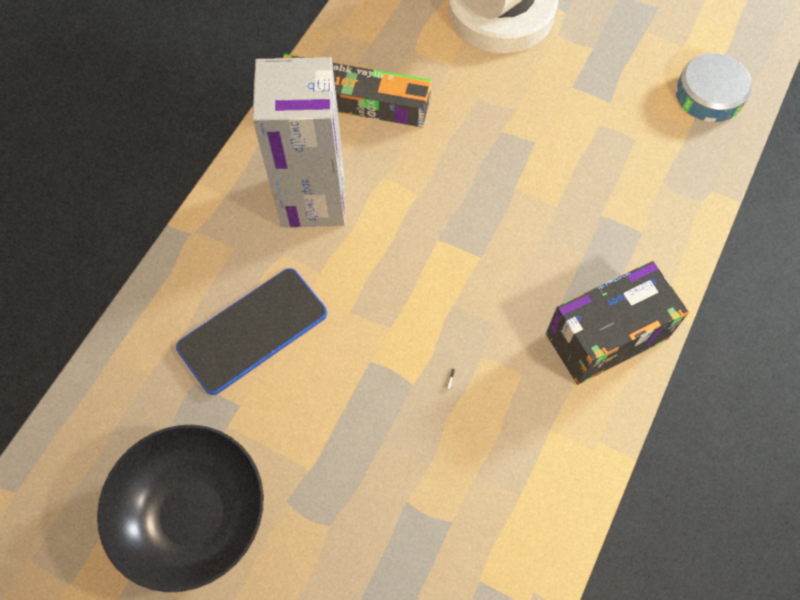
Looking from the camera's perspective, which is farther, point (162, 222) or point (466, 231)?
point (162, 222)

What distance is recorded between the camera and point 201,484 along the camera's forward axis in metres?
0.852

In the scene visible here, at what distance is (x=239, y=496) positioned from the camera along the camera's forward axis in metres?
0.841

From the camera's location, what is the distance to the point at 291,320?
36.29 inches

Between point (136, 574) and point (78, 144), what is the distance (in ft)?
4.018

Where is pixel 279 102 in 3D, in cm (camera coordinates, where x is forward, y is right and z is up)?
(79.8, -11.4, 18.7)

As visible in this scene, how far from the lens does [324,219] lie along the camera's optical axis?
96.4cm

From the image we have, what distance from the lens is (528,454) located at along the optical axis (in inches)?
34.20

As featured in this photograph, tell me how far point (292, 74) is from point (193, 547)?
1.545 feet

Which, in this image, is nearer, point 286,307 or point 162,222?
point 286,307

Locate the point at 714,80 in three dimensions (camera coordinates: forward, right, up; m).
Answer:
(1.022, 0.381, 0.266)

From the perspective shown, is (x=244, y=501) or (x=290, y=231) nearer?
(x=244, y=501)

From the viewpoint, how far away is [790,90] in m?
1.828

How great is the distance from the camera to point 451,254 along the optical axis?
3.163 ft

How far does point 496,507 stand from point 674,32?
0.664 metres

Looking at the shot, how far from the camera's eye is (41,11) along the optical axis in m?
1.922

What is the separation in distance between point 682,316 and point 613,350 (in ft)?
0.274
